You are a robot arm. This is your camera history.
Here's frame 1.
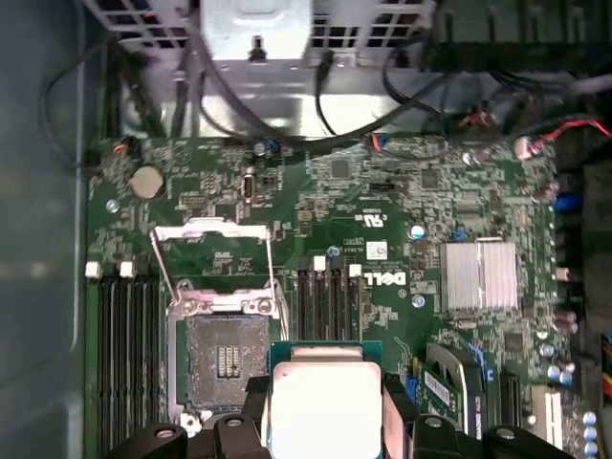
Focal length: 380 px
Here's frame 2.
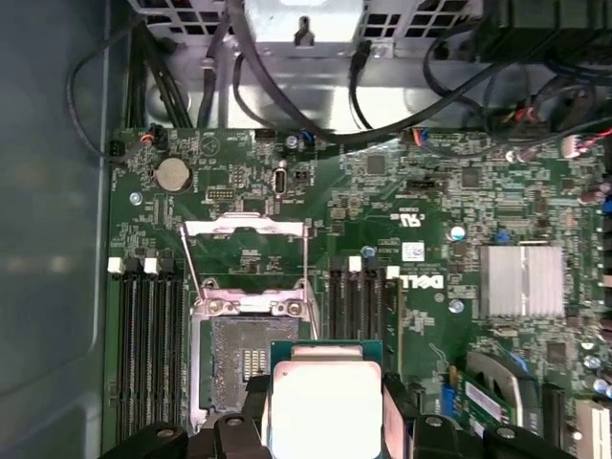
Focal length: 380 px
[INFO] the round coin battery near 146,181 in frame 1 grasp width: 0.9 inches
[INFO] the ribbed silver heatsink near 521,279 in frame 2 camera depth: 8.6 inches
